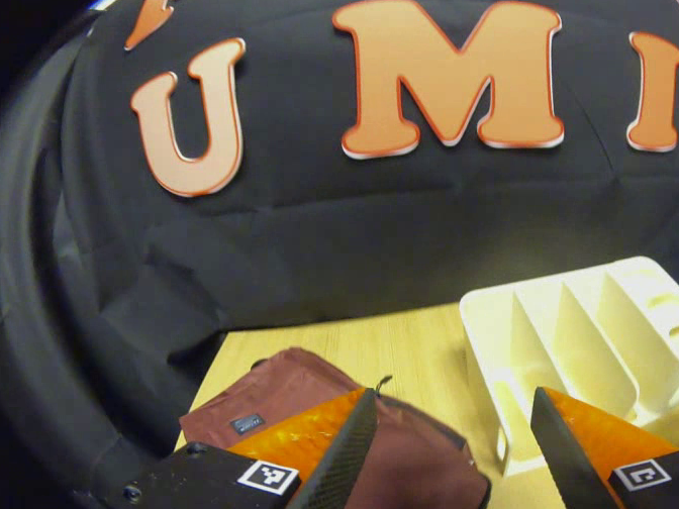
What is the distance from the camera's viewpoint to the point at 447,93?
1.294ft

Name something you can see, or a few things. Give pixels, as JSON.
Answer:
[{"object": "bookshelf", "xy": [596, 342]}]

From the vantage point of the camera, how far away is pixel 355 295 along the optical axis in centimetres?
64.7

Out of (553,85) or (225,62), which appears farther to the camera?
(225,62)

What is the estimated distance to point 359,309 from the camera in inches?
26.42

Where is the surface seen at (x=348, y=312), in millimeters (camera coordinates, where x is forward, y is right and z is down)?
(679, 15, 139)

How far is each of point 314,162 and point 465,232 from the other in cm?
29.4

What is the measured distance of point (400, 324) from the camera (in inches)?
25.39

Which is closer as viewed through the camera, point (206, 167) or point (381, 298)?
point (206, 167)

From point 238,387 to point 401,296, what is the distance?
37.4 centimetres

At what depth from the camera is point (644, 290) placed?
1.019ft

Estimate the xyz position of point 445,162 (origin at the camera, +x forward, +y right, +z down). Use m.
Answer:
(0.468, 0.157, -0.167)

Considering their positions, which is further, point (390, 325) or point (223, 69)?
point (390, 325)

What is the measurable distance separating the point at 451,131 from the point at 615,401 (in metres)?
0.50

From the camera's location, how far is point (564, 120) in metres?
0.37

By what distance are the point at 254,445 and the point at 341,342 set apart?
1.837 feet

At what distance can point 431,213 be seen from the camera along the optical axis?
1.721ft

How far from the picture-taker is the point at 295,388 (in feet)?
1.45
